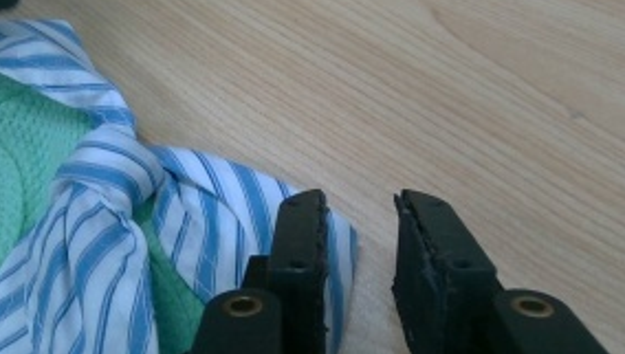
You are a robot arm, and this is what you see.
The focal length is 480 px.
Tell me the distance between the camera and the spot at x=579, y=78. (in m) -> Somewhere near 0.147 m.
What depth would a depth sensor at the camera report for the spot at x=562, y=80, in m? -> That's 0.147 m.
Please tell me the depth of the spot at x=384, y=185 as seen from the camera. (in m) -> Close to 0.137 m.
